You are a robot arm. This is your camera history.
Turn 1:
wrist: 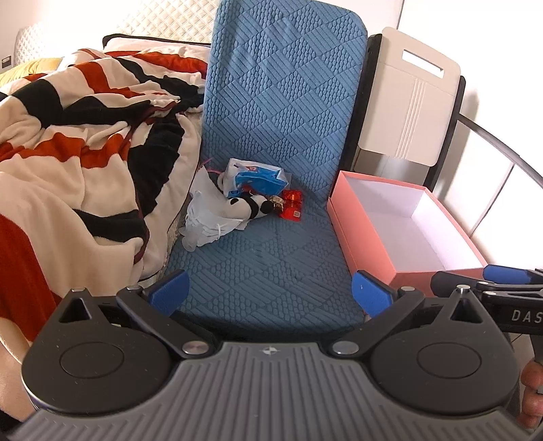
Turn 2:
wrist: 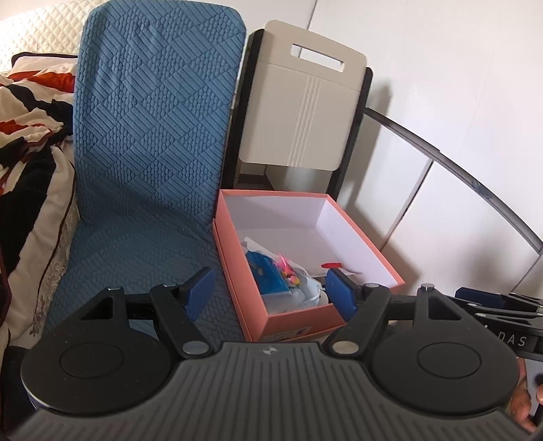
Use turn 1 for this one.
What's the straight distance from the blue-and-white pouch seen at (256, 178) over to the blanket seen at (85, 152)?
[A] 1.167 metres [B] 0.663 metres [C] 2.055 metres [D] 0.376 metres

D

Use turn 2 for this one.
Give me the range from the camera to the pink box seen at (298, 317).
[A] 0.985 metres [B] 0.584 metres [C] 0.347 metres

C

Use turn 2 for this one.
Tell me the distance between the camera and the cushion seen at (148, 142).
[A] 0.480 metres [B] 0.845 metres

A

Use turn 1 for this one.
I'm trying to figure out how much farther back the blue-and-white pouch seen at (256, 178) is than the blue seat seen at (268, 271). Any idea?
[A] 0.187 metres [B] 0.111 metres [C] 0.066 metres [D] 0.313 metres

B

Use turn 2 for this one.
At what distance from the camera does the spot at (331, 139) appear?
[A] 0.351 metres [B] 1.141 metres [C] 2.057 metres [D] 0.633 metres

D

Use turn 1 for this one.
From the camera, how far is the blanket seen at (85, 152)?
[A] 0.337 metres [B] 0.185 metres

A

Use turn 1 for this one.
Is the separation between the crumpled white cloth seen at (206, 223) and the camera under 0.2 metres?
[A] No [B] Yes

A

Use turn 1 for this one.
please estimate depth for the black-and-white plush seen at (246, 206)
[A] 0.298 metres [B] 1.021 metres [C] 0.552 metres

C

